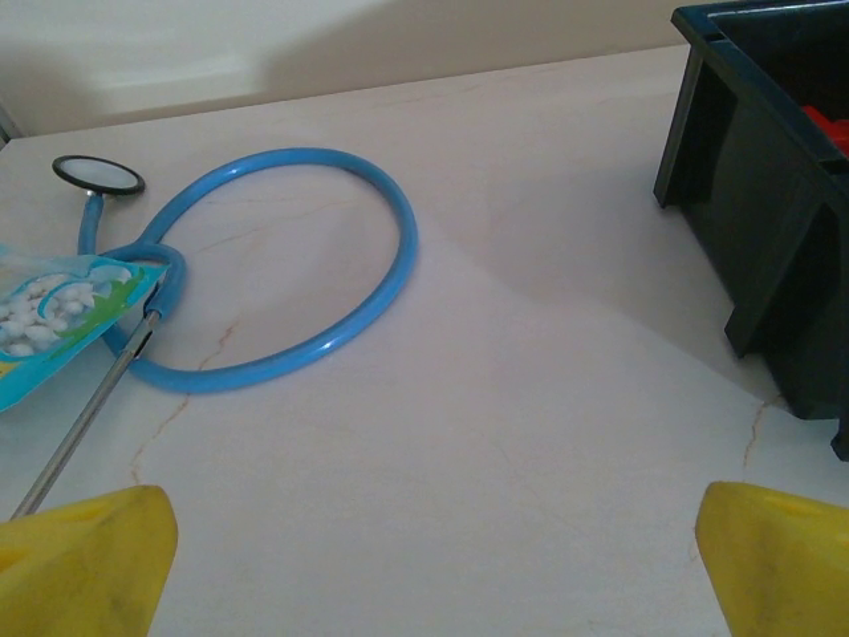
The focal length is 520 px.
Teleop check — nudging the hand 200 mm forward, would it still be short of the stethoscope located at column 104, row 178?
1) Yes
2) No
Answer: 1
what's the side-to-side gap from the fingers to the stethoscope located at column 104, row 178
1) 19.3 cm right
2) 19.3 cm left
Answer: 2
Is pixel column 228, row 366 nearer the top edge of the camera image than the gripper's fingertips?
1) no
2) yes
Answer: 2
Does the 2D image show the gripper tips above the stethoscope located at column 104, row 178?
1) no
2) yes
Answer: 1
